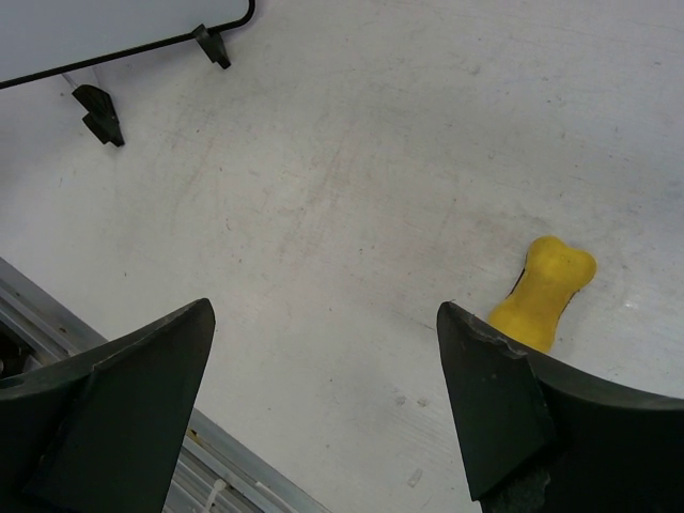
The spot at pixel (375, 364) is zero centimetres above the tabletop.
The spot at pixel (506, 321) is two centimetres above the tabletop.
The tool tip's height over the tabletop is seventeen centimetres.
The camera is thirty centimetres above the tabletop.
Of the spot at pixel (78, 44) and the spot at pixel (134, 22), the spot at pixel (134, 22) is lower.
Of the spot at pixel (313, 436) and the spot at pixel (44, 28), the spot at pixel (313, 436) is lower.
